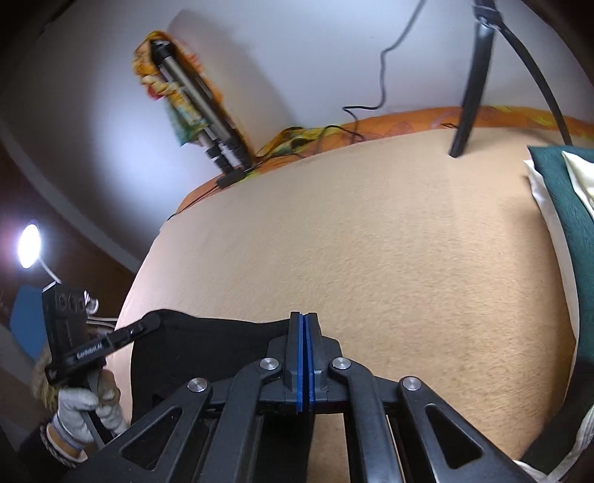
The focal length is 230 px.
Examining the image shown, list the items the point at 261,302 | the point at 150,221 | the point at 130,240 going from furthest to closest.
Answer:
the point at 130,240 > the point at 150,221 > the point at 261,302

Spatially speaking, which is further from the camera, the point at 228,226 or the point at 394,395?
the point at 228,226

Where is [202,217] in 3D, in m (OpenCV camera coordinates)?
(-0.170, -0.069, 0.382)

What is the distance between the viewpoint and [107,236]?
1.14 meters

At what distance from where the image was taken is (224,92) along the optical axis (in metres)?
0.32

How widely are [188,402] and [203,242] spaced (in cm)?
29.1

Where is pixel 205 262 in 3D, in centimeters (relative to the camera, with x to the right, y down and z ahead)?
(-12.0, 0.9, 28.3)

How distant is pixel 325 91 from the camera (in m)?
0.29

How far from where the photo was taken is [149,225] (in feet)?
2.84

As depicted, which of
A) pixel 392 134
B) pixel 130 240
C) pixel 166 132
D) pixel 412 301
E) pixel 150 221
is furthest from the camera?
pixel 130 240

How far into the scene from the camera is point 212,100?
0.29 m

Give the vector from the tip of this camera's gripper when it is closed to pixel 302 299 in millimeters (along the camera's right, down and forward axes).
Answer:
(3, -2, 47)

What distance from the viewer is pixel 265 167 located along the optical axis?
347 mm

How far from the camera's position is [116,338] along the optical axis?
14.9 cm

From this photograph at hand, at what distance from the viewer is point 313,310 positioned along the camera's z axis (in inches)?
6.53

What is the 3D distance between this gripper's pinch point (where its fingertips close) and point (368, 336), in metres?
0.05

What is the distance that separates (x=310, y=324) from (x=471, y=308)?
99 millimetres

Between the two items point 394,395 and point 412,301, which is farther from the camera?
point 412,301

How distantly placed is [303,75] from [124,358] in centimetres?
51.4

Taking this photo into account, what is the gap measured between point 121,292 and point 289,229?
152.4 cm

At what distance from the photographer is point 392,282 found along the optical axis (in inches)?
5.79

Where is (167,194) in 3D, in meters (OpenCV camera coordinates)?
(-0.420, -0.199, 0.639)

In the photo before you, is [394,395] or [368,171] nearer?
[394,395]

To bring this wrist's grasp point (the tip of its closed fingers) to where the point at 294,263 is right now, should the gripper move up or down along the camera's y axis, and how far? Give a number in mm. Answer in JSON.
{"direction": "up", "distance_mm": 29}

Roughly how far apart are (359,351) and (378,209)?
120 mm

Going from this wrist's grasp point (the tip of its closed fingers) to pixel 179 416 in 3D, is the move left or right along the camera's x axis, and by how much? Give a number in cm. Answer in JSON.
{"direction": "left", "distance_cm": 3.7}

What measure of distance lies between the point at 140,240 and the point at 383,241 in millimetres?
1284
